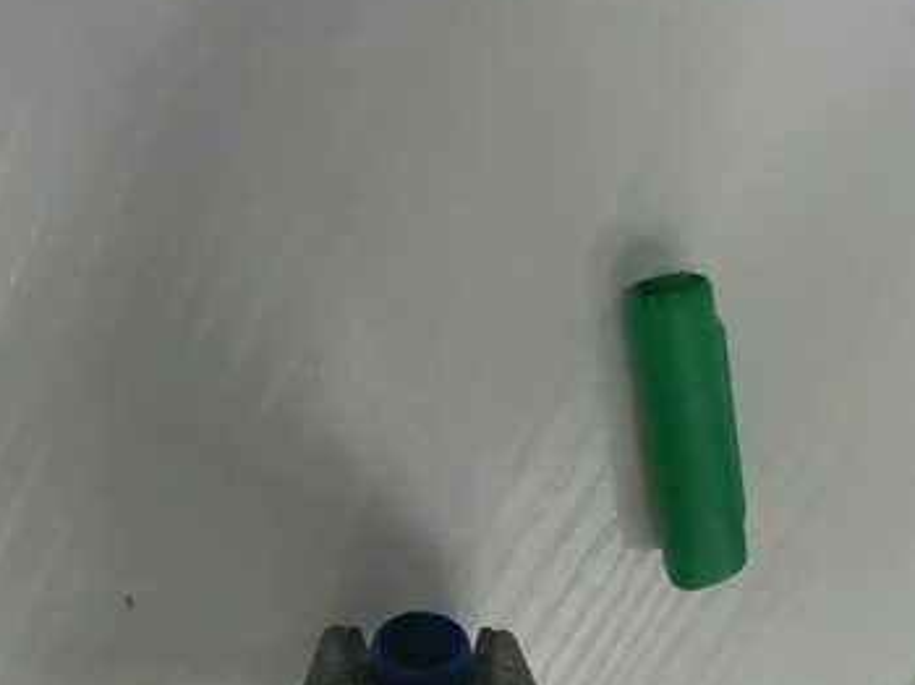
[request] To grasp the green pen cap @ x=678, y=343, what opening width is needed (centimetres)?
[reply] 1.2 cm
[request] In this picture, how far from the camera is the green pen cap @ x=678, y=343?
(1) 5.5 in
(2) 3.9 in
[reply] (1) 5.5 in
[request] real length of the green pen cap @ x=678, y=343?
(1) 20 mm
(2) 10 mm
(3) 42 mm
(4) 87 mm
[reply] (3) 42 mm
